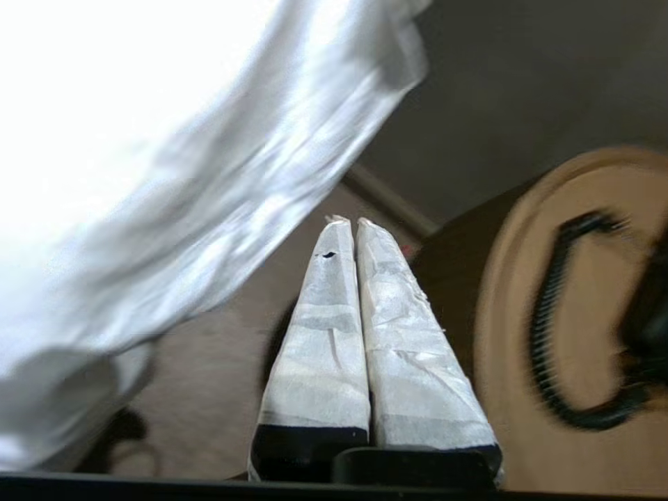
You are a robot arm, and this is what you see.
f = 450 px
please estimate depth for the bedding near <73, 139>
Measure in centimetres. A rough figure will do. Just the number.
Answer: 19
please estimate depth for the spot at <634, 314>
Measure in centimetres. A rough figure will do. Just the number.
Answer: 37
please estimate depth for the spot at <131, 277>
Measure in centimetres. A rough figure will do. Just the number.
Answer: 22
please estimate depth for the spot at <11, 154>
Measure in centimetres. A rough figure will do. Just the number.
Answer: 18
